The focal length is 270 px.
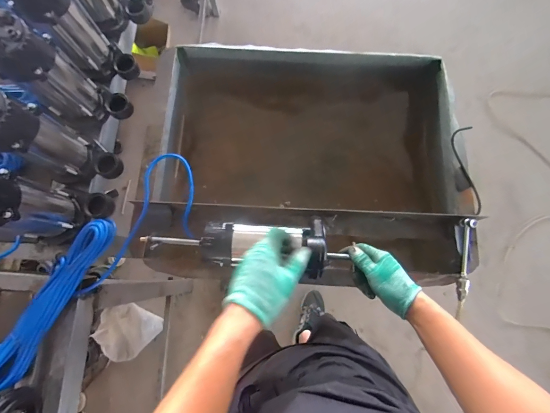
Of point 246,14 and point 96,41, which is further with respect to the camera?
point 246,14

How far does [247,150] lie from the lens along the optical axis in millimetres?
855

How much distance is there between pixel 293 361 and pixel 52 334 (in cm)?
50.9

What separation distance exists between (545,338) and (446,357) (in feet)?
4.449

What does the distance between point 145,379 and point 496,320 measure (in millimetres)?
1720

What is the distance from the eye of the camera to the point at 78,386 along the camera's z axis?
58.0 cm

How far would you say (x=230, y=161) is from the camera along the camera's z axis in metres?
0.861

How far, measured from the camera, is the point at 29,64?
477mm

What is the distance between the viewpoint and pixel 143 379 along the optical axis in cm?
132.2

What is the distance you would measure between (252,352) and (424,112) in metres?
0.773

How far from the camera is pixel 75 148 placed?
23.13 inches

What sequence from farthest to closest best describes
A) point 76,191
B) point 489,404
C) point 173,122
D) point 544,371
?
point 544,371 → point 173,122 → point 76,191 → point 489,404

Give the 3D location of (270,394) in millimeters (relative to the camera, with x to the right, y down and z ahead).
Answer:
(-6, 251, 367)

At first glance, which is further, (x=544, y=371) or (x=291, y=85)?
(x=544, y=371)

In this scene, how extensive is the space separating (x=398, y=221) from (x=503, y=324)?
1.206m

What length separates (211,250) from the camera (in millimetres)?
524

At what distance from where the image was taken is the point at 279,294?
0.358 meters

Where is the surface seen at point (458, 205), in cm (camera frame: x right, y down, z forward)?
(42.1, -0.2, 62.8)

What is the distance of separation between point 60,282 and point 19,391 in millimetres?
210

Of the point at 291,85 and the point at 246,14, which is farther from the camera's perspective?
the point at 246,14

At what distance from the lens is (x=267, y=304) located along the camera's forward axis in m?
0.349

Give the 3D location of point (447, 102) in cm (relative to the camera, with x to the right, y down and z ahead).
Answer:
(42.2, -25.5, 67.2)

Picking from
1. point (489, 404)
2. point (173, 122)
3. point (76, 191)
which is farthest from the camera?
point (173, 122)
